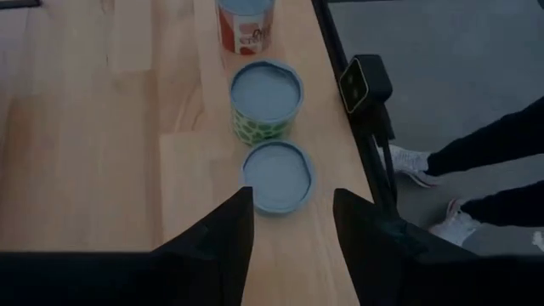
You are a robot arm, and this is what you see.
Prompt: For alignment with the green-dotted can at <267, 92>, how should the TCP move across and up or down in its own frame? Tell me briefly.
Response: 1.6 centimeters left and 2.5 centimeters up, roughly.

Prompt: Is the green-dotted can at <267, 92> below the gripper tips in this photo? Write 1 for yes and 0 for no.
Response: 0.

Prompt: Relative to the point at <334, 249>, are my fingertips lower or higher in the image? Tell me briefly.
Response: The fingertips are higher in the image.

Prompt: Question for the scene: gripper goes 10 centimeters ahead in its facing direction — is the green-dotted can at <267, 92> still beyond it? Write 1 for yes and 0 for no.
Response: 1

